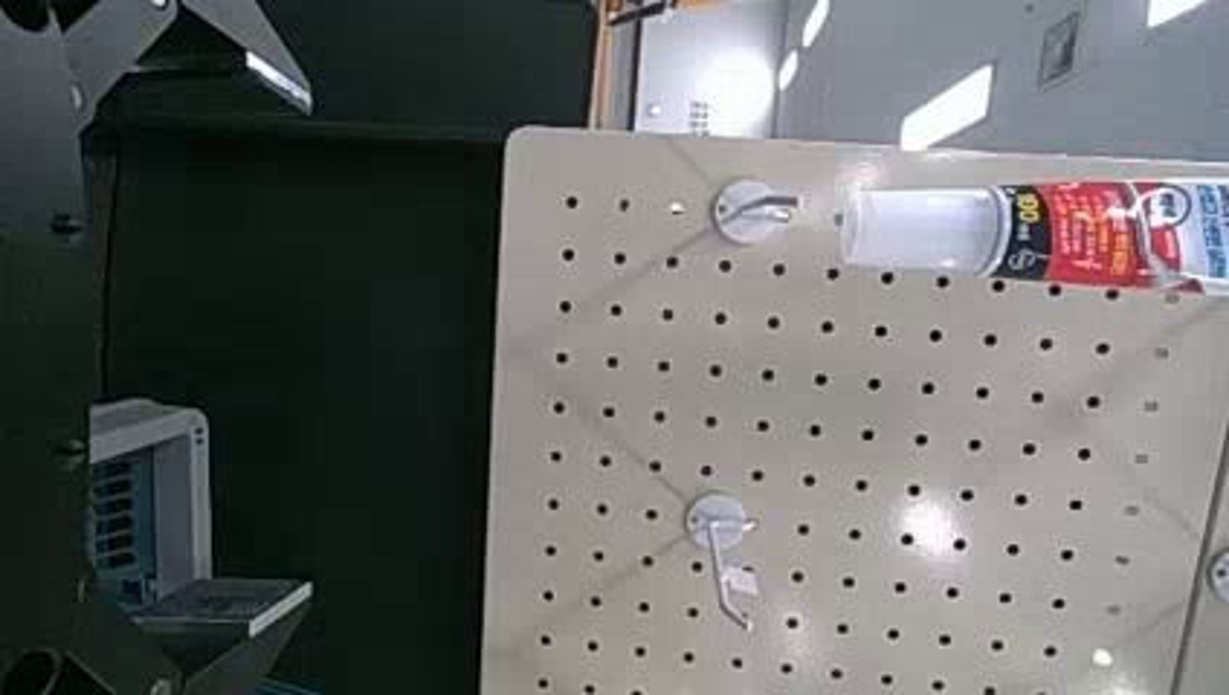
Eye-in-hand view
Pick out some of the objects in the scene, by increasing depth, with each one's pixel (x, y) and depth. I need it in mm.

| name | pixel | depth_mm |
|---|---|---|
| white hook | [746, 209] | 328 |
| white pegboard | [731, 456] | 354 |
| white hook | [717, 522] | 355 |

